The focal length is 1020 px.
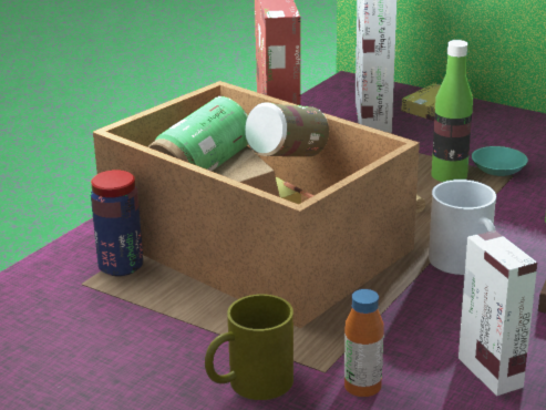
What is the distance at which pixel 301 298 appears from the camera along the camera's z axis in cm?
129.9

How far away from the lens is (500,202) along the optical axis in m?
1.619

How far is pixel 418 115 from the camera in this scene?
1936 millimetres

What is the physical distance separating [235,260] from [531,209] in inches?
20.38

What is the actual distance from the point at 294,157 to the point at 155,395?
49.5 centimetres

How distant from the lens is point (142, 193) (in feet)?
4.714

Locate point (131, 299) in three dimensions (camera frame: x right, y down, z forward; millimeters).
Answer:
(-189, 127, 1386)

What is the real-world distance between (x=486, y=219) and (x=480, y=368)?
24.3cm

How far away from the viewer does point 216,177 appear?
4.343 feet

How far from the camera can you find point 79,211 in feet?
9.534

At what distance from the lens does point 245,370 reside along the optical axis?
1.179 meters

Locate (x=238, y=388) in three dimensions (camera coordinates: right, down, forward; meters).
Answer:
(-0.040, 0.213, 1.199)

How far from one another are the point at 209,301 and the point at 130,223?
154 millimetres

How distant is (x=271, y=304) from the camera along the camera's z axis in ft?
3.987

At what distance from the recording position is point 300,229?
49.29 inches

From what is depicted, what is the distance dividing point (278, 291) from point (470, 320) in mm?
253

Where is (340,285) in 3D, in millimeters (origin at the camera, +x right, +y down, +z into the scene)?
(90, 107, 1362)

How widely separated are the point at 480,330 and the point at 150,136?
0.599m
